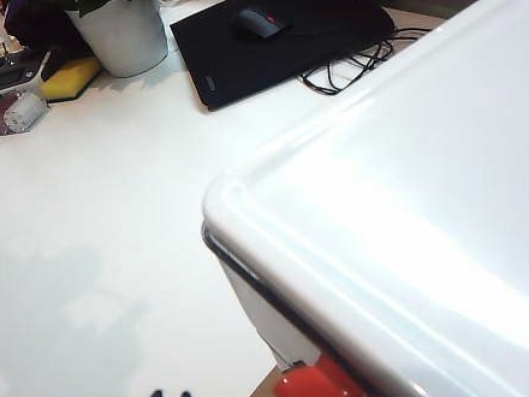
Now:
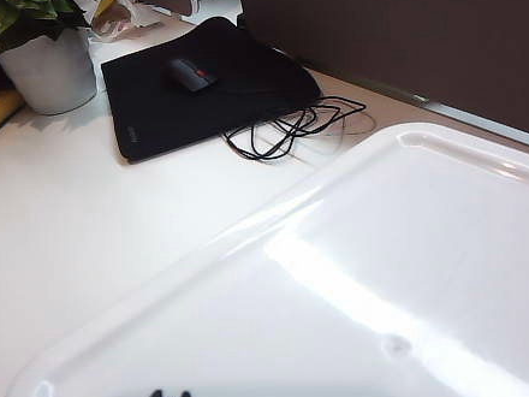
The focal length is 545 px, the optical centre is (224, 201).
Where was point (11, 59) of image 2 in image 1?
[90, 23]
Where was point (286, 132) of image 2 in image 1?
[363, 67]
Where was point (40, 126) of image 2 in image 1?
[119, 88]
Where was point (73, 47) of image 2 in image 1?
[146, 7]
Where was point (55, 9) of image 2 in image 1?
out of view
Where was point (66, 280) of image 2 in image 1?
[165, 215]
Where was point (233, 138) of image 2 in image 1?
[310, 78]
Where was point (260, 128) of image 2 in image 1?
[335, 66]
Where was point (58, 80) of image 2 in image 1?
[133, 40]
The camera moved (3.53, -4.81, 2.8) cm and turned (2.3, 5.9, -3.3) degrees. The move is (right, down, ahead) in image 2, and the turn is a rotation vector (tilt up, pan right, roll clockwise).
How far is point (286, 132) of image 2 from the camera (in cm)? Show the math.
Same point in image 1: (363, 67)
Lens distortion: small
With the camera's turn undone = (363, 67) rotated by (-2.3, -5.9, 3.3) degrees = (310, 99)
Disparity in y = 99 - 132 = -33 px
Pixels from centre = 99 - 201 = -102 px
Depth = (focal length * move down - pixels from centre * move ahead) / disparity = (545 * (-4.81) - (-102) * 2.8) / (-33) = (-2621.45 - (-285.6)) / (-33) = -2335.85 / (-33) = 70.8 cm
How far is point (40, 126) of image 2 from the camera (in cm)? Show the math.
Same point in image 1: (119, 88)
Lens distortion: small
With the camera's turn undone = (119, 88) rotated by (-2.3, -5.9, 3.3) degrees = (67, 101)
Disparity in x = 67 - 40 = 27 px
Pixels from centre = 67 - 224 = -157 px
Depth = (focal length * move right - pixels from centre * move ahead) / disparity = (545 * 3.53 - (-157) * 2.8) / 27 = (1923.85 - (-439.6)) / 27 = 2363.45 / 27 = 87.5 cm
